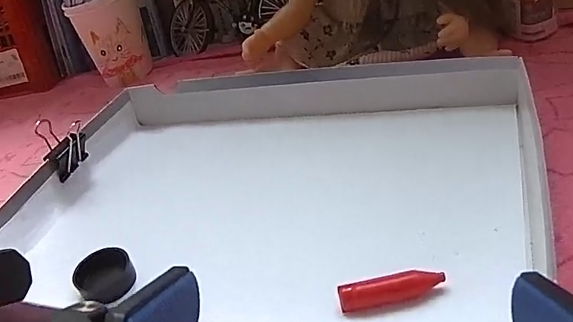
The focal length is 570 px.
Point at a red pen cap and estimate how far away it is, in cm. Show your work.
Location: (389, 288)
Opposite edges: (338, 300), (445, 278)
Size in the image = sqrt((445 - 338)**2 + (300 - 278)**2) = 109 px
Real size ~ 4.6 cm
Distance from the camera = focal length * real size / size in the image = 570 * 4.6 / 109 = 24.1 cm
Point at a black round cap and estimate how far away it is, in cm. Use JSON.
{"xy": [106, 272], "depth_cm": 26.7}
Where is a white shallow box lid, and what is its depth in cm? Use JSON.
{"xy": [533, 142], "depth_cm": 27.0}
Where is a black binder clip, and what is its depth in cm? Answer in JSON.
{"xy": [68, 154], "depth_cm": 34.7}
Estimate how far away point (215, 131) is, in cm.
40.2
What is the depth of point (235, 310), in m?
0.247
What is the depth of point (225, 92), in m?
0.405
